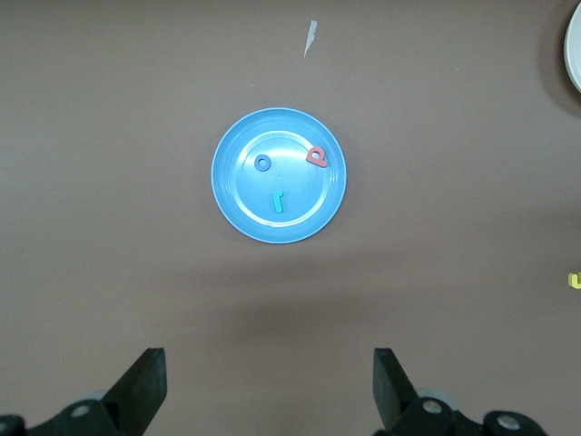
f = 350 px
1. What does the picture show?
It shows a gripper's view of a blue plate with small colourful letter-shaped pieces on a brownish-grey surface.
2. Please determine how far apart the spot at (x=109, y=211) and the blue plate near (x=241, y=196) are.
About 8 inches
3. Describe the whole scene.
A round blue plate holding three small letter-shaped pieces sits on a plain brownish-grey surface. Two black gripper fingers reach in from the bottom corners. A pale scrap lies above the plate, and a white round object and a small yellow piece are partly visible at the right edge.
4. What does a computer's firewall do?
A firewall monitors network traffic and blocks connections that its rules don't allow.
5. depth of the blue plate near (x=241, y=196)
About 21 inches
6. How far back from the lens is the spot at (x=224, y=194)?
About 21 inches
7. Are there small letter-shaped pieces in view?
Yes, there are small letter-shaped pieces in view.
